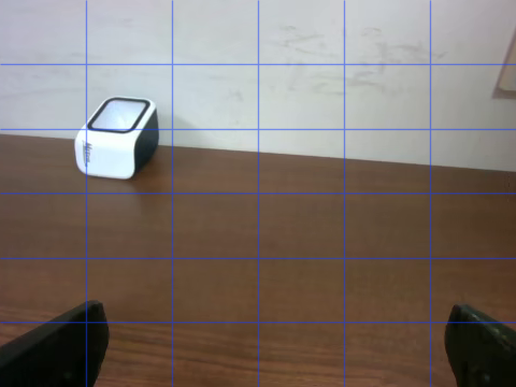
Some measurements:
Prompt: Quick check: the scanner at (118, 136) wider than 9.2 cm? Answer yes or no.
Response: Yes

